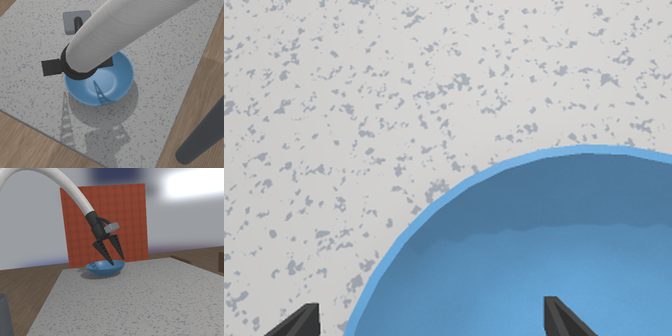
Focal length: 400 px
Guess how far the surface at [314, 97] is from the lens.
~19.1 cm
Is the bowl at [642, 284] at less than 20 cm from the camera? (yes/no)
Yes
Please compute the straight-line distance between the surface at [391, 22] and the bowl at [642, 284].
~15.9 cm
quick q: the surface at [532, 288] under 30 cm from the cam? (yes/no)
Yes
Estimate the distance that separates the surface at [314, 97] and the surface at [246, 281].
~8.3 cm
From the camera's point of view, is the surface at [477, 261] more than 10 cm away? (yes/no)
Yes
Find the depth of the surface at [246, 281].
~17.2 cm
